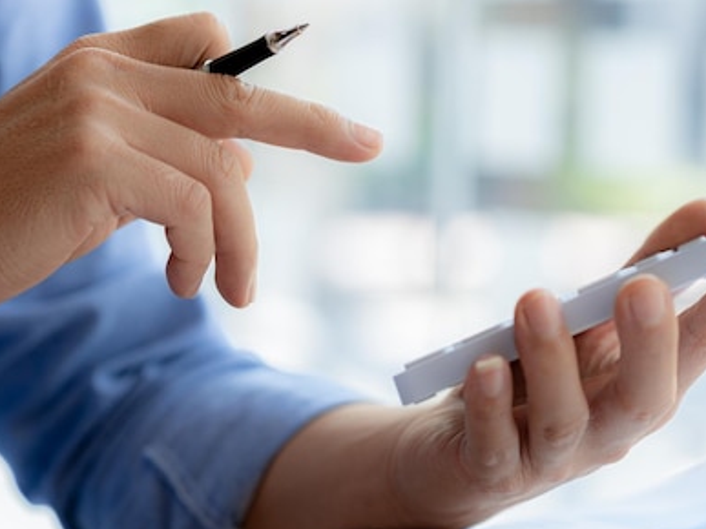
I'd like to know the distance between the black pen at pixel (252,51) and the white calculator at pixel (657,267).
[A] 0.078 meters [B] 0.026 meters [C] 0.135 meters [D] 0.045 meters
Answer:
C
